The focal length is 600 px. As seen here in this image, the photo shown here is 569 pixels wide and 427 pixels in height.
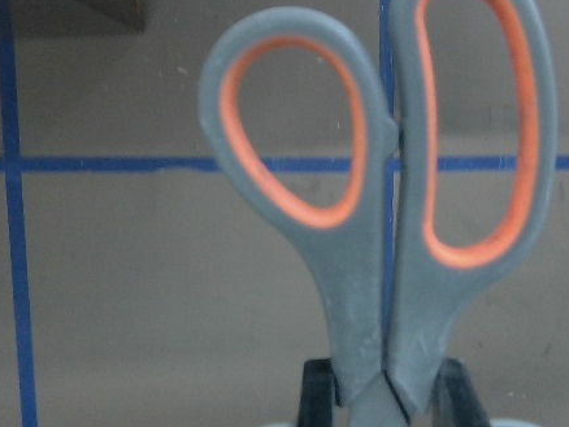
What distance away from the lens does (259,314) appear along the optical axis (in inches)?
16.12

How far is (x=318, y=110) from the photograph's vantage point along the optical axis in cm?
38.6

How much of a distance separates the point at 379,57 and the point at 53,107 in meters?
0.21

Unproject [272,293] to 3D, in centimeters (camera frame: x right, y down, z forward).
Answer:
(-0.8, 5.3, 40.7)

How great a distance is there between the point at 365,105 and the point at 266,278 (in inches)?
11.01

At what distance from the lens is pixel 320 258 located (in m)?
0.14

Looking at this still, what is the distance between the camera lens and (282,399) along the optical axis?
0.42 metres

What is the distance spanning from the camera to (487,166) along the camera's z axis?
0.39 meters

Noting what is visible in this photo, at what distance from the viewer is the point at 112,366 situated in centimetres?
41.7

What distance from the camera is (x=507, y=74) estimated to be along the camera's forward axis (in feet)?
1.24

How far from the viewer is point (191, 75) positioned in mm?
384

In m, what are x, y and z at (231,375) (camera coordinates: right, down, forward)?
(-0.035, 0.109, 0.417)

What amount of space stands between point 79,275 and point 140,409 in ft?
0.33

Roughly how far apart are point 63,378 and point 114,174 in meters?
0.14

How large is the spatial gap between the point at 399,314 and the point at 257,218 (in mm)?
259

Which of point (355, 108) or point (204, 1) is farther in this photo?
point (204, 1)

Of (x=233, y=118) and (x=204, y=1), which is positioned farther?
(x=204, y=1)

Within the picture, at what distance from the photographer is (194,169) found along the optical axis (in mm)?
394

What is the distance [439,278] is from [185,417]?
1.066 feet

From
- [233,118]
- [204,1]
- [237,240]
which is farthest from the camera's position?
[237,240]

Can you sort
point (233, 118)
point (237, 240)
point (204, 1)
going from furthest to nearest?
point (237, 240) → point (204, 1) → point (233, 118)

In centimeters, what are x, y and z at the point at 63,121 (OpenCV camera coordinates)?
(-13.9, -5.8, 39.0)

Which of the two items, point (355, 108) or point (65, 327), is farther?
point (65, 327)
